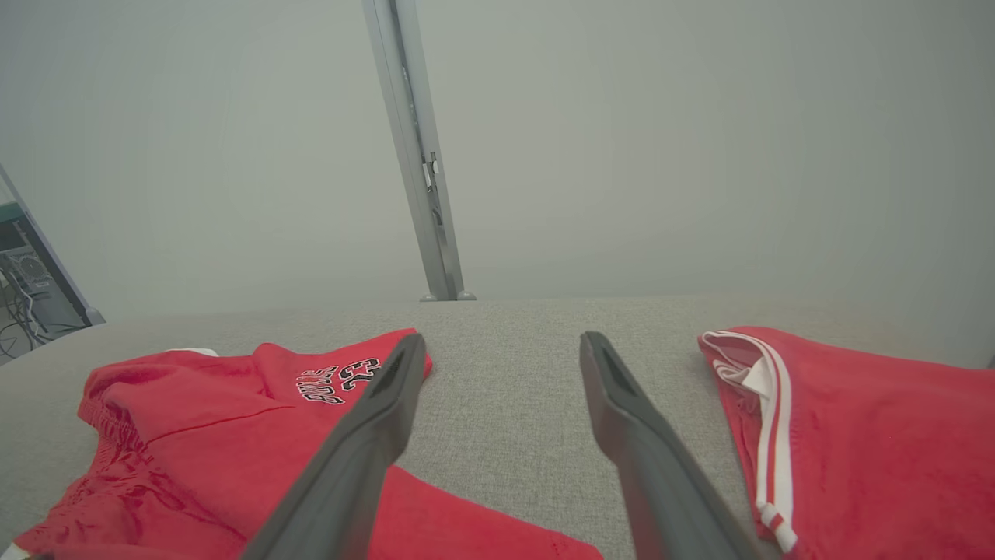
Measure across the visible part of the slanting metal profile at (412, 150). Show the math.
Physical size ≈ 7.4 cm
Edges: (397, 153), (439, 145)
Apparent size = √((439 - 397)² + (153 - 145)²) = 43 px
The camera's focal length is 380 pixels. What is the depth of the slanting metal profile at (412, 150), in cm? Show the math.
Distance = focal length × physical size / apparent size = 380 × 7.4 / 43 = 65.4 cm
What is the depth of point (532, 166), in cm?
62.8
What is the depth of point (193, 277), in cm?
84.2
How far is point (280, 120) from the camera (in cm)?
65.9
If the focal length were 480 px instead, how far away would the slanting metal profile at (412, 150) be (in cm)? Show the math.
Distance = focal length × physical size / apparent size = 480 × 7.4 / 43 = 82.6 cm
